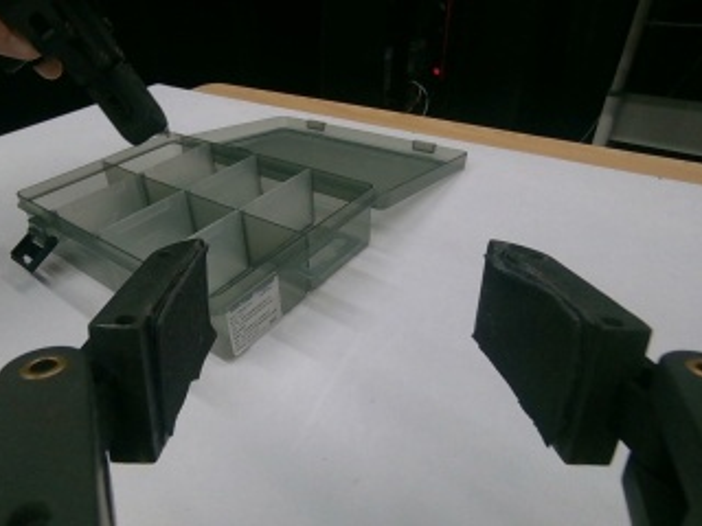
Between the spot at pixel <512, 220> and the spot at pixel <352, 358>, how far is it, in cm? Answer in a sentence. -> Going straight from the spot at pixel <352, 358> to the spot at pixel <512, 220> covers 16.5 cm.
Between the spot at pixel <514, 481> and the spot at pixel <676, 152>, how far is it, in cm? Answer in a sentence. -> Going straight from the spot at pixel <676, 152> to the spot at pixel <514, 481> covers 164.6 cm.
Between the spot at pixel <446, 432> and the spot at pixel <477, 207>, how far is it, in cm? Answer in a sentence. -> Going straight from the spot at pixel <477, 207> to the spot at pixel <446, 432> covers 19.1 cm.
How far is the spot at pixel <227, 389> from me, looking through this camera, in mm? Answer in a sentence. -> Measured from the camera, the spot at pixel <227, 389> is 213 mm away.
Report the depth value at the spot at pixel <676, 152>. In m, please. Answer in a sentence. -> Looking through the camera, the spot at pixel <676, 152> is about 1.497 m away.
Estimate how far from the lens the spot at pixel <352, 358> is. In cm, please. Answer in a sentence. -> Measured from the camera, the spot at pixel <352, 358> is 22.8 cm away.
